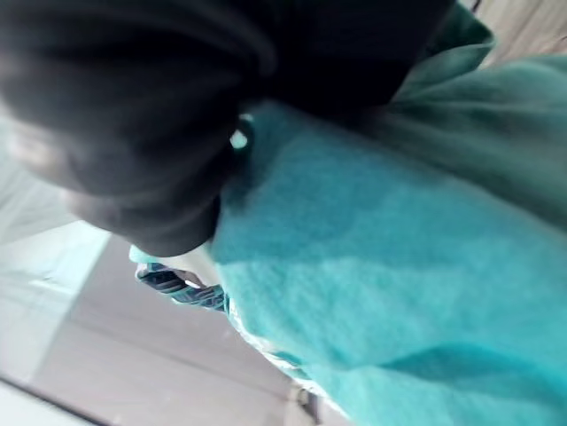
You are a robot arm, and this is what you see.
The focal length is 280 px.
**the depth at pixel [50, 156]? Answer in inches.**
2.5 in.

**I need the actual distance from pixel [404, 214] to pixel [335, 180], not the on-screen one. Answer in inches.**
0.8 in.

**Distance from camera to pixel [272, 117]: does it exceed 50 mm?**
Yes.

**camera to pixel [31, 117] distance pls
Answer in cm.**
5.5 cm.

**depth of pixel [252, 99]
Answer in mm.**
80 mm.

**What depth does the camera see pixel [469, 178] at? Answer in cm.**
7.9 cm.

